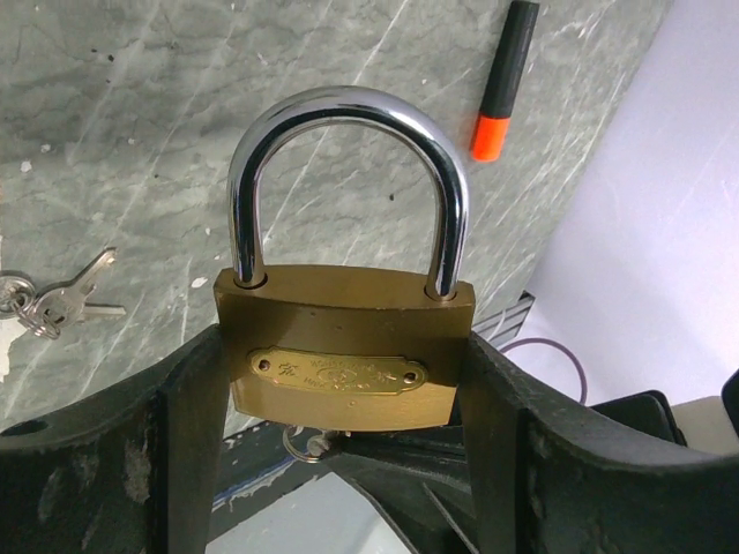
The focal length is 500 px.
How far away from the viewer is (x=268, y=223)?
262 mm

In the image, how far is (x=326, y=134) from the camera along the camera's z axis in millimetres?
258

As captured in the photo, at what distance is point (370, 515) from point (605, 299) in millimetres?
444

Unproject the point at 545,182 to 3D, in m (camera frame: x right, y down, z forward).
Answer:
(0.187, -0.100, 0.528)

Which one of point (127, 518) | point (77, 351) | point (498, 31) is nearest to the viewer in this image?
point (127, 518)

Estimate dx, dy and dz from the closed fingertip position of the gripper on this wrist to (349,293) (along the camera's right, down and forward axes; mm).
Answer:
(1, -14, -23)

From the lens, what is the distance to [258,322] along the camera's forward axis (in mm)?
127

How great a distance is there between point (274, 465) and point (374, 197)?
23.8 cm

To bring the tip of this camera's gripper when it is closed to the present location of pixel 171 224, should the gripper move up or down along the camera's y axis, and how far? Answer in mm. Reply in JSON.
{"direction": "up", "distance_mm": 42}

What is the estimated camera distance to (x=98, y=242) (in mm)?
199

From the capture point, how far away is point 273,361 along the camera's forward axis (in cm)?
13.0

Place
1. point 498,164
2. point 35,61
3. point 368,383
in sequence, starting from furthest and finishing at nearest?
point 498,164 > point 35,61 > point 368,383

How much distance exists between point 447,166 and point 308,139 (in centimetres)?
15.7

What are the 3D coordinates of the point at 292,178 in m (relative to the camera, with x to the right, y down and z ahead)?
(-0.040, -0.051, 0.258)

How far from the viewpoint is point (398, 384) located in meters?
0.13

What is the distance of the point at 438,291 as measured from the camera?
0.12m

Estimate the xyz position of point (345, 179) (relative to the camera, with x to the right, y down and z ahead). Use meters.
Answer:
(-0.014, -0.056, 0.290)

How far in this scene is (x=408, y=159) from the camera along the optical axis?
0.32m

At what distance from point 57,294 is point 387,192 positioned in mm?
198

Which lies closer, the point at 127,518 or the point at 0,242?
the point at 127,518

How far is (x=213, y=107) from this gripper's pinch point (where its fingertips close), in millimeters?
119

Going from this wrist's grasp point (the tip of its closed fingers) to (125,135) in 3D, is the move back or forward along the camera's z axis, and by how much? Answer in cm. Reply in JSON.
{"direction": "forward", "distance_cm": 3.5}

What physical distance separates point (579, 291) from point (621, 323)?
2.72 inches

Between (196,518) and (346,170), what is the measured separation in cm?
21.3

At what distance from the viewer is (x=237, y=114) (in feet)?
0.70

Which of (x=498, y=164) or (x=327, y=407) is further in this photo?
(x=498, y=164)

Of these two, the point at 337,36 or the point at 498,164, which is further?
the point at 498,164
